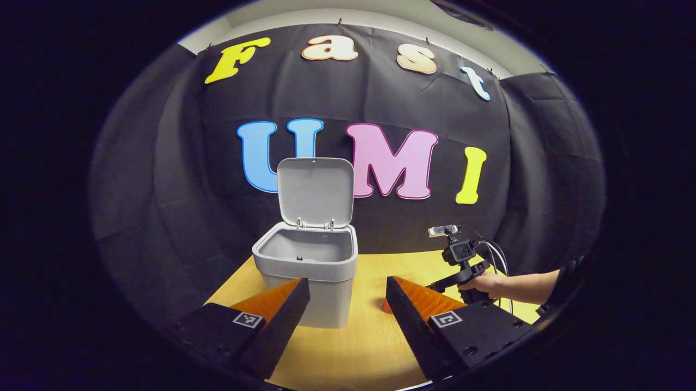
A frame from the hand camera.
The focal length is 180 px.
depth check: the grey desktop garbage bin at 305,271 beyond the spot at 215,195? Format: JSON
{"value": false}
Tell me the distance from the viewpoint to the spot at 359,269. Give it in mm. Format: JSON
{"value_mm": 674}
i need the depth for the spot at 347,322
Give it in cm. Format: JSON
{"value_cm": 37.8}
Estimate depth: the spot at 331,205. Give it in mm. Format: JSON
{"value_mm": 437}
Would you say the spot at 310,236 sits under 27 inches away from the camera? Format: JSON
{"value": true}
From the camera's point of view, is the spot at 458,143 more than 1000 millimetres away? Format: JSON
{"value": false}
